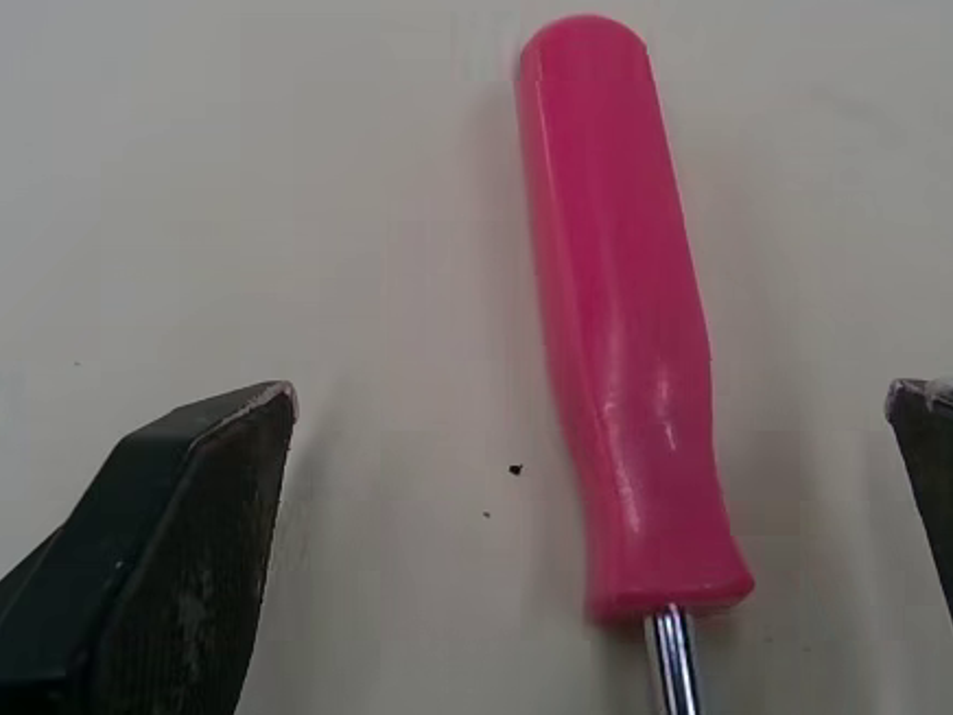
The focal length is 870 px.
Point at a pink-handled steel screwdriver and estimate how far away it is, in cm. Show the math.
Location: (626, 392)
Opposite edges: (569, 446), (711, 420)
Size in pixels = √((711 − 569)² + (446 − 420)²) = 144 px
Actual size ≈ 1.8 cm
Distance from the camera = focal length × actual size ÷ size in pixels = 870 × 1.8 ÷ 144 = 10.9 cm
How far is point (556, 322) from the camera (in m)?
0.12
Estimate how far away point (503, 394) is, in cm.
12.1
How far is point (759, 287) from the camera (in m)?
0.13
